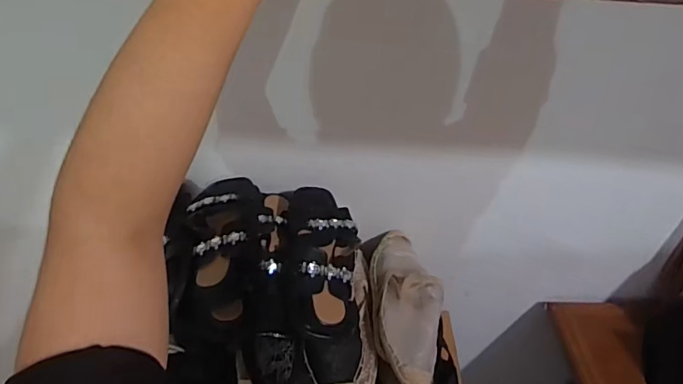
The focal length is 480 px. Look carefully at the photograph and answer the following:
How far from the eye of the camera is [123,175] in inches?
10.84

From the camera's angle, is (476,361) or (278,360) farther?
(476,361)

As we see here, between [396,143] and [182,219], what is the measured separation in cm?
35.7

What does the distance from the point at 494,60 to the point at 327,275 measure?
0.393 metres

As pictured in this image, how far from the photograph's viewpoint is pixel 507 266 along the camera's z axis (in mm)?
959

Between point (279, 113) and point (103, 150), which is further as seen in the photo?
point (279, 113)

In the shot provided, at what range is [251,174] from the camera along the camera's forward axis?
837mm

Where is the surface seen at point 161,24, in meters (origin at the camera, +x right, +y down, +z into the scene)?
(-0.102, -0.095, 0.267)

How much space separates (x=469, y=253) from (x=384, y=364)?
1.212 feet

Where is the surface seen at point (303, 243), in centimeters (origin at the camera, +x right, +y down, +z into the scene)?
(-5.7, 7.5, 70.3)

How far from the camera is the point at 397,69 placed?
2.287 ft

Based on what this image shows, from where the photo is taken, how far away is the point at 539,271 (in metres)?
0.918

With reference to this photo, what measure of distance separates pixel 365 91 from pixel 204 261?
340 millimetres

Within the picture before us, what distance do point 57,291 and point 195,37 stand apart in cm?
16.2

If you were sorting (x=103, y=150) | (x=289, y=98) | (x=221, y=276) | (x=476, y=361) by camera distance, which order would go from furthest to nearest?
(x=476, y=361) > (x=289, y=98) > (x=221, y=276) > (x=103, y=150)

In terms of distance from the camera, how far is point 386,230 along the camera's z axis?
0.905 meters

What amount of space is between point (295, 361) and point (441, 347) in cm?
35.3

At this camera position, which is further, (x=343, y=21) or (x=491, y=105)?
(x=491, y=105)

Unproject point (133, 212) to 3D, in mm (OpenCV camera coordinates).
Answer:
(-126, 13, 287)

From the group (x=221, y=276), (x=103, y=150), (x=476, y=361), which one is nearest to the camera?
(x=103, y=150)

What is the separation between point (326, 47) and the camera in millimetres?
670

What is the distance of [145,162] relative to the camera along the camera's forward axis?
279mm

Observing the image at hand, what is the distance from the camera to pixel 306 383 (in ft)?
2.269
